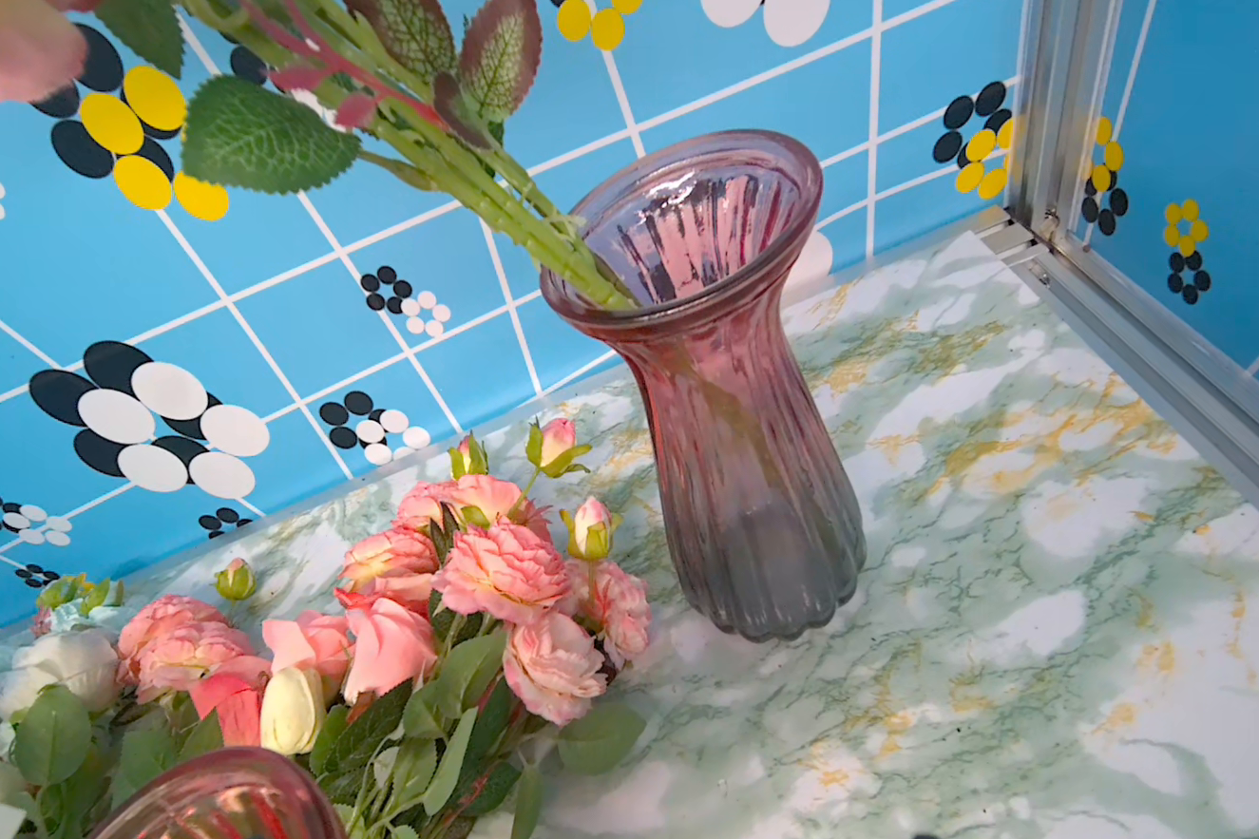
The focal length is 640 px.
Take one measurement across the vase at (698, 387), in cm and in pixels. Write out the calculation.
True span ≈ 20.9 cm
Endpoints: (672, 147), (726, 631)
Span in pixels = sqrt((726 - 672)^2 + (631 - 147)^2) = 487 px
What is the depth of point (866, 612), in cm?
33.8
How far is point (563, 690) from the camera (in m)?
0.320
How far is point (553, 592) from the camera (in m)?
0.330
